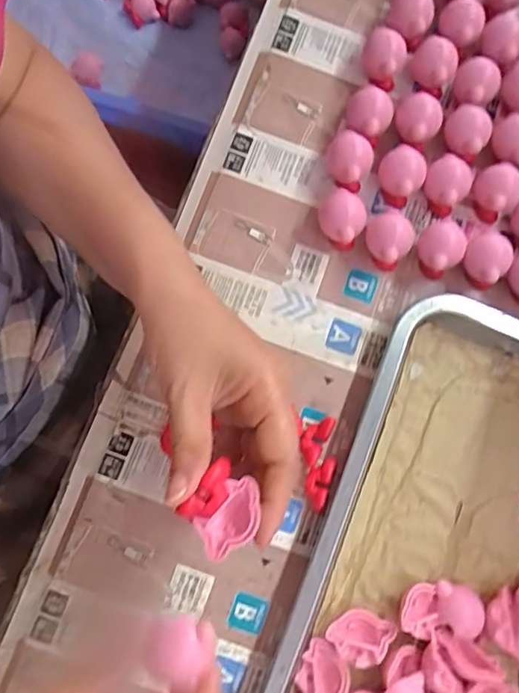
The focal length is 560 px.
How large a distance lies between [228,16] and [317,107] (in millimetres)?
389

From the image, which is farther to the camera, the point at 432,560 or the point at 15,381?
the point at 15,381

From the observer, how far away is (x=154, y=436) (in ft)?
1.139

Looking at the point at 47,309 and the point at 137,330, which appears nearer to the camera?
the point at 137,330

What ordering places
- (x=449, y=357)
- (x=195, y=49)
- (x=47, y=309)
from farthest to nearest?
1. (x=195, y=49)
2. (x=47, y=309)
3. (x=449, y=357)

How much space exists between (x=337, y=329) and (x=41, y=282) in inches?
8.47

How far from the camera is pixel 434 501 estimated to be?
345 mm

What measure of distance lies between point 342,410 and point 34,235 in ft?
0.832

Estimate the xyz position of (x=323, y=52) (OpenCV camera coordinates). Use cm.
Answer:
(4.6, -20.7, 39.6)

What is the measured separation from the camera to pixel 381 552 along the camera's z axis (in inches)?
13.35

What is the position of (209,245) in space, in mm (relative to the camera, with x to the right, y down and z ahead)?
(-32, -66, 370)

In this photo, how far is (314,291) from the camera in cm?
36.6

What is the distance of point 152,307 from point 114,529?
145 mm

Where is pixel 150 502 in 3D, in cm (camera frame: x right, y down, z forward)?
(-6.5, 9.4, 34.1)

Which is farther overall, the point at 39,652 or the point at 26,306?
the point at 26,306

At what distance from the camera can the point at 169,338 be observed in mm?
266

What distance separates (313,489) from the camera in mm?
336

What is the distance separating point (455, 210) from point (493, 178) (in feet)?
0.103

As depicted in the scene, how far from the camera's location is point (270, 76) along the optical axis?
38.8 centimetres

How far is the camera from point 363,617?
32.6 cm

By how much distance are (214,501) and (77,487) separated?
5.14 inches

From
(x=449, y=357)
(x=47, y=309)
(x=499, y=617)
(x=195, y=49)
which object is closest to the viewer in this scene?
(x=499, y=617)

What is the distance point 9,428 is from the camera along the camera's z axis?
39.3cm
